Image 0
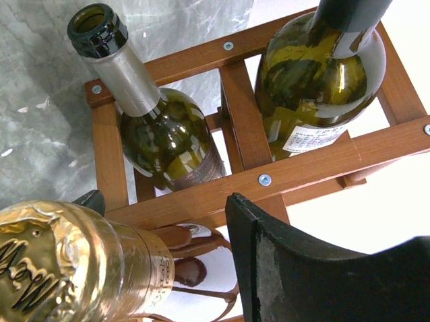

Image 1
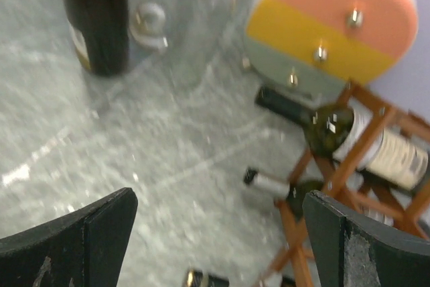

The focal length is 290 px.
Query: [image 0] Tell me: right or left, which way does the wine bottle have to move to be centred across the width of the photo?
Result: left
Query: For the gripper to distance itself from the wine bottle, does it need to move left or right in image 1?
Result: right
